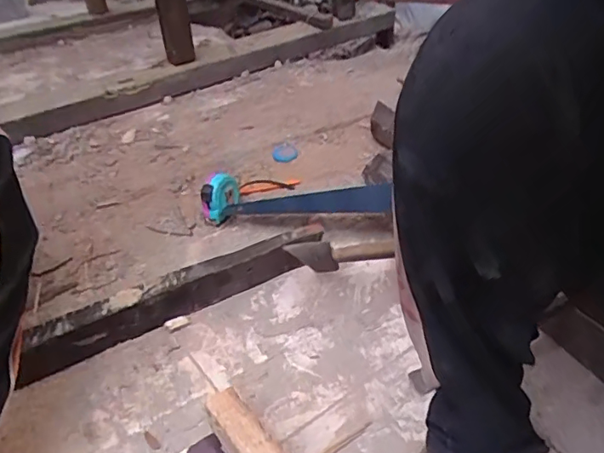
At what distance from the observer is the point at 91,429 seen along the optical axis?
62.1cm

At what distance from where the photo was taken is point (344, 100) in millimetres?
1256

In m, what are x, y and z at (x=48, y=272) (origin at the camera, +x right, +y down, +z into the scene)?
(-0.403, 0.073, 0.840)

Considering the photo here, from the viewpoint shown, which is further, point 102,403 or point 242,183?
point 242,183

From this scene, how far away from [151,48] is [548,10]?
161.2cm

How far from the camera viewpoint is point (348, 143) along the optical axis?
1.131 meters

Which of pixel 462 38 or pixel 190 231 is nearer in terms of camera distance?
pixel 462 38

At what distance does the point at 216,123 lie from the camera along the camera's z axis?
124.0cm

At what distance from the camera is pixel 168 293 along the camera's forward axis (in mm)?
710

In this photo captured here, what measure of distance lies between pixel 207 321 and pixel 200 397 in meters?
0.124

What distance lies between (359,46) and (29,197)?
4.066 ft

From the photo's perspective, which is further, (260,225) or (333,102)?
(333,102)

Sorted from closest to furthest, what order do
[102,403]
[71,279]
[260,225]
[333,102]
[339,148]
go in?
1. [102,403]
2. [71,279]
3. [260,225]
4. [339,148]
5. [333,102]

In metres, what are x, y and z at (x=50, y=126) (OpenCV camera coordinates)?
(-0.560, -0.223, 1.174)

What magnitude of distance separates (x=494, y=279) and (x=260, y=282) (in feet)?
1.575

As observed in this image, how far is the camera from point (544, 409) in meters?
0.616

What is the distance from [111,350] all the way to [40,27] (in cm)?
159.6

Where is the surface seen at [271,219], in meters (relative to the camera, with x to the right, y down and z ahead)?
(-0.052, -0.012, 0.905)

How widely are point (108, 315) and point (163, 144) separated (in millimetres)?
559

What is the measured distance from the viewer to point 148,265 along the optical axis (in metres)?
0.853

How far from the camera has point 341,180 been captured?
3.435 ft

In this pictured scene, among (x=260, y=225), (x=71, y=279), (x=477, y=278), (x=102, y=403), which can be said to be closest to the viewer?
(x=477, y=278)

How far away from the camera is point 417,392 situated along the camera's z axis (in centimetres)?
63.5
